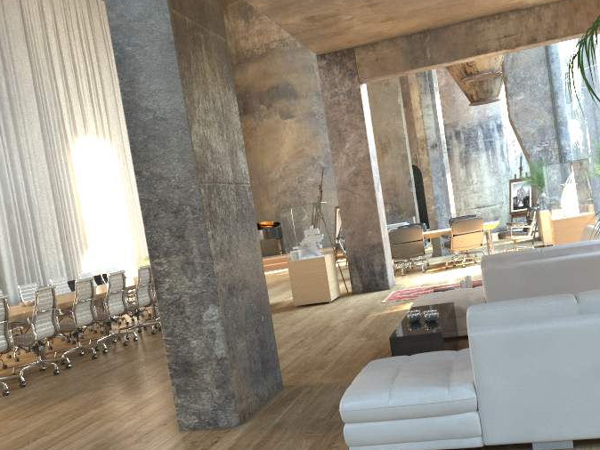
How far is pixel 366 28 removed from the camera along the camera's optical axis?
37.5 feet

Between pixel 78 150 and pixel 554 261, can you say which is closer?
pixel 554 261

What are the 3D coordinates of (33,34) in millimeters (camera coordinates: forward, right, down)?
(19391, -6531, -4653)

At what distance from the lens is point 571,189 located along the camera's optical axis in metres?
28.6

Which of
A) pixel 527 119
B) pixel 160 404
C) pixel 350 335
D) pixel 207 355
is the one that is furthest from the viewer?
pixel 527 119

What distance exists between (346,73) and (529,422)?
9.48 meters

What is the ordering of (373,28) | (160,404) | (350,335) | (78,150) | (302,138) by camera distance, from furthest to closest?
1. (302,138)
2. (78,150)
3. (373,28)
4. (350,335)
5. (160,404)

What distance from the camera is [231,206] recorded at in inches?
223

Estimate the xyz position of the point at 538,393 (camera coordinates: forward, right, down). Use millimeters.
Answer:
(3730, 1137, 807)

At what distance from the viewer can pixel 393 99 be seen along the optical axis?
19.4 m

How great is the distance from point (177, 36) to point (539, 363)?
3051 millimetres

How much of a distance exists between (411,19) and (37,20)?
1178 cm

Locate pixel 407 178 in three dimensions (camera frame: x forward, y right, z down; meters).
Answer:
(19.37, 2.60, -1.12)

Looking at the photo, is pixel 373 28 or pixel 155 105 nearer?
pixel 155 105

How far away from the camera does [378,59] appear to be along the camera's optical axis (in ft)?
41.0

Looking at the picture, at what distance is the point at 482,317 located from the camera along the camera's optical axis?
3898 millimetres

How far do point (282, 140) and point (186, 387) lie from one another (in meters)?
21.9

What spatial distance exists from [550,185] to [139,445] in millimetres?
54635

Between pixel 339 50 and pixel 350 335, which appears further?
pixel 339 50

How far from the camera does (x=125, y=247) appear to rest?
22139 mm

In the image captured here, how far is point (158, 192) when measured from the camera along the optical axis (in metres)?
5.19

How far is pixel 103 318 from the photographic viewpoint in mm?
10458

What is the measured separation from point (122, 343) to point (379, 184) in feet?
16.5
